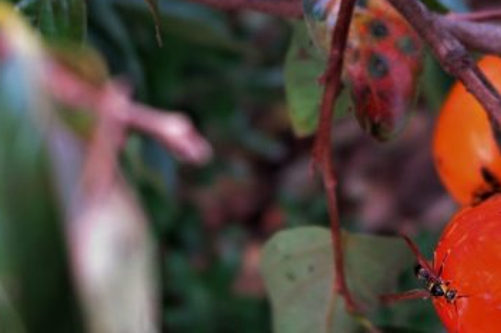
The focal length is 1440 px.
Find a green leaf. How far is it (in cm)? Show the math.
Location: (306, 83)
Edge pixels: (299, 22), (312, 133)
Size in pixels = sqrt((312 - 299)**2 + (133 - 22)**2) = 112 px
Real size ~ 4.2 cm
Depth = focal length * real size / size in pixels = 1440 * 4.2 / 112 = 54.0 cm
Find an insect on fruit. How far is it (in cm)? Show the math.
Location: (427, 279)
Edge pixels: (402, 235), (456, 300)
Size in pixels = sqrt((456 - 402)**2 + (300 - 235)**2) = 85 px
Real size ~ 2.5 cm
Depth = focal length * real size / size in pixels = 1440 * 2.5 / 85 = 42.4 cm
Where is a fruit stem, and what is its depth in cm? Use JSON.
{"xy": [326, 135], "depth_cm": 47.0}
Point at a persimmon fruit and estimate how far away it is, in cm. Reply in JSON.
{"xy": [483, 144], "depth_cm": 48.6}
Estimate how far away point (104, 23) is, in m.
0.641
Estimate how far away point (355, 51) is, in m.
0.489
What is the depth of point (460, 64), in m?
0.436
